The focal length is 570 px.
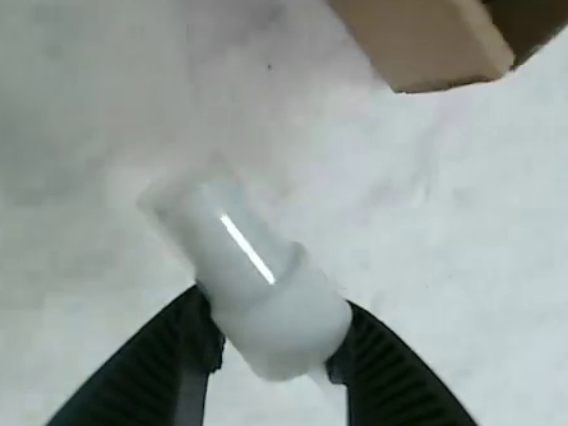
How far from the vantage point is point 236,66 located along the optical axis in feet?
0.518

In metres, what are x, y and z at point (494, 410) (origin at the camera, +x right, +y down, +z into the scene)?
(0.074, 0.069, 0.197)

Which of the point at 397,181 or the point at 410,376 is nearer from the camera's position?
the point at 410,376

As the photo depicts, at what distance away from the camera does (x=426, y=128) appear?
0.574ft

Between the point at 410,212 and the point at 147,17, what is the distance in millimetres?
92

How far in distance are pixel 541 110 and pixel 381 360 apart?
0.116 m

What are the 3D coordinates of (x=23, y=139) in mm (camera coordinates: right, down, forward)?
(-64, -18, 146)

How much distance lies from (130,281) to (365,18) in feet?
0.309

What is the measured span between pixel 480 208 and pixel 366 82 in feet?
0.181

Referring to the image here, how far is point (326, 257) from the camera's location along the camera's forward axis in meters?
0.172

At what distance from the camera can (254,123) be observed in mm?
161

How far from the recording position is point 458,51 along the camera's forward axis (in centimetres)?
11.9

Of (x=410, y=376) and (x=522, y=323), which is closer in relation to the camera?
(x=410, y=376)

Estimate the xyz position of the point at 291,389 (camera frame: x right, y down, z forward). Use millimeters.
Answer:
(2, 55, 178)

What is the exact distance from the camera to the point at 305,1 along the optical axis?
16.1 cm

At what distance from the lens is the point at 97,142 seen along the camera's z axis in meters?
0.151

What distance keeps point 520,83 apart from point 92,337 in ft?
0.490

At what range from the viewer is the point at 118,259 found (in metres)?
0.157

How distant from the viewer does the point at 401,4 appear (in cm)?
12.8

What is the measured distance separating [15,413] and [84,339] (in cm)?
2.7

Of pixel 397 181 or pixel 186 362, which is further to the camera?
pixel 397 181
